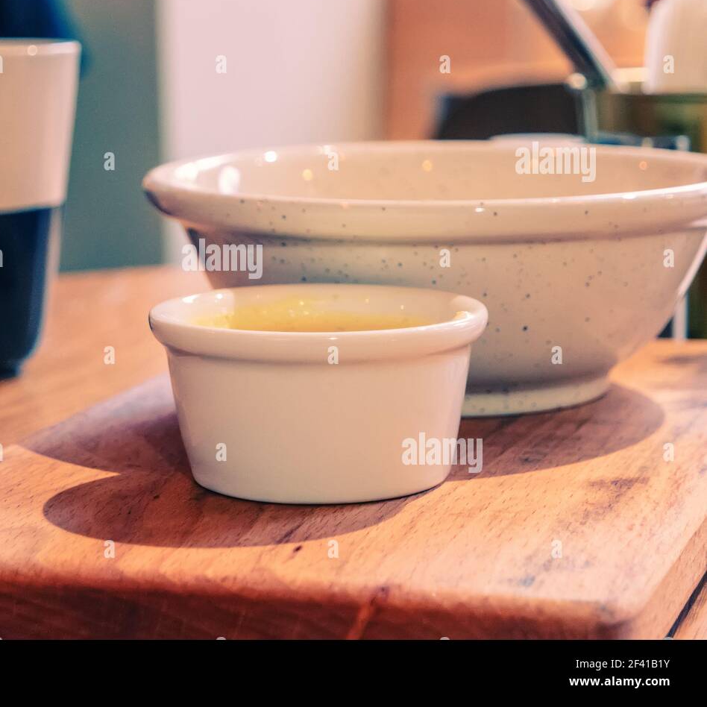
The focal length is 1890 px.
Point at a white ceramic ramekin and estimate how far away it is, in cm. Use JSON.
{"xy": [318, 392], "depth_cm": 47.3}
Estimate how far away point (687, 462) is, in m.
0.522
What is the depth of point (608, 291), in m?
0.540
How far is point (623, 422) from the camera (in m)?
0.557
